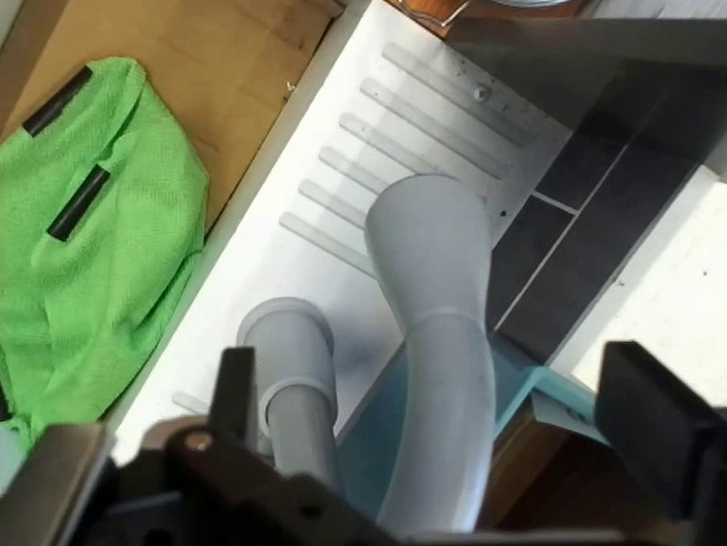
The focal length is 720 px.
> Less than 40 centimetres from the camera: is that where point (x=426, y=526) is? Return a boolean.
True
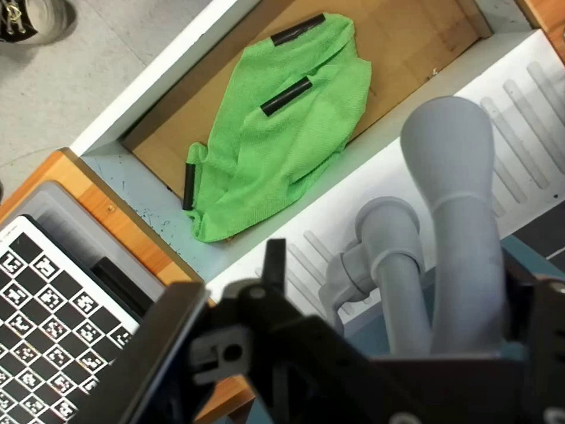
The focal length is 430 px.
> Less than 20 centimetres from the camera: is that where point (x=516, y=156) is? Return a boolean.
False
